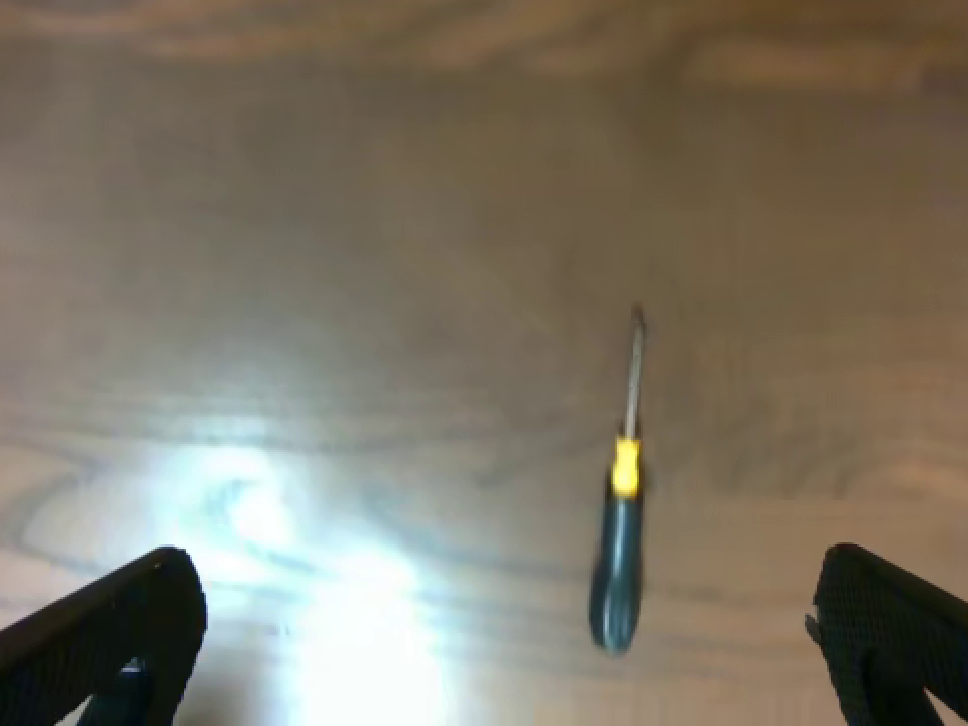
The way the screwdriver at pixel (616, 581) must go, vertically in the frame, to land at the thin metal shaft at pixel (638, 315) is up.
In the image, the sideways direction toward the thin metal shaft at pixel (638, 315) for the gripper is right.
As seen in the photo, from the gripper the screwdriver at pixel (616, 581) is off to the right.
